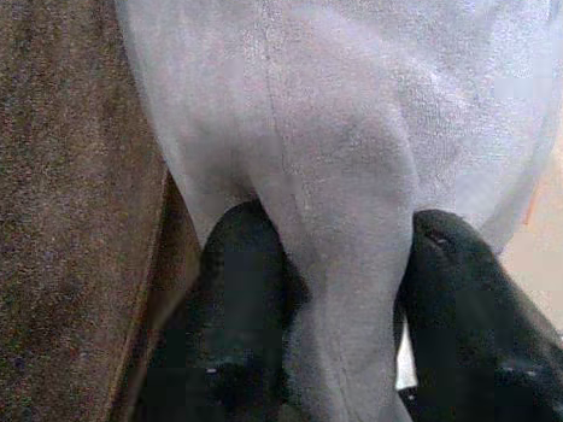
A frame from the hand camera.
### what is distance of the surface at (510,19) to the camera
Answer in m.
Roughly 0.111 m

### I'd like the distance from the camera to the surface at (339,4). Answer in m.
Roughly 0.084 m

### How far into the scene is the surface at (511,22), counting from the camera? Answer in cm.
Roughly 11.2 cm

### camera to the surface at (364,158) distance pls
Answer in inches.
Roughly 3.0 in

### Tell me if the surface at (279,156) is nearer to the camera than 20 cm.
Yes

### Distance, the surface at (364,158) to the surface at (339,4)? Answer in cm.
Roughly 3.0 cm

